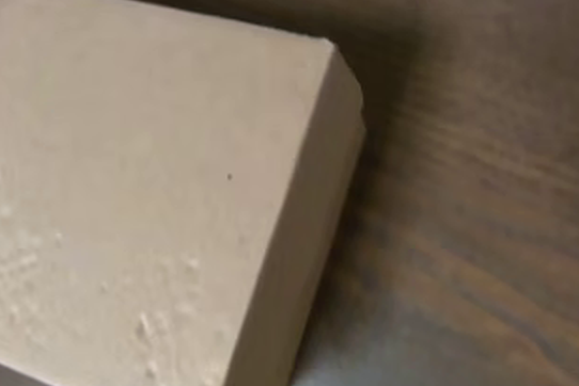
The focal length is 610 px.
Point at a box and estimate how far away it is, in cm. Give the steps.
Position in the image: (100, 142)
Endpoints: (17, 370), (131, 3)
Apparent size = sqrt((131 - 17)^2 + (370 - 3)^2) = 384 px
Real size ≈ 13.3 cm
Depth = focal length * real size / apparent size = 610 * 13.3 / 384 = 21.1 cm
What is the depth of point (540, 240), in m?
0.271
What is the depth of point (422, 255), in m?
0.281
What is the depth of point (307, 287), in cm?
26.1
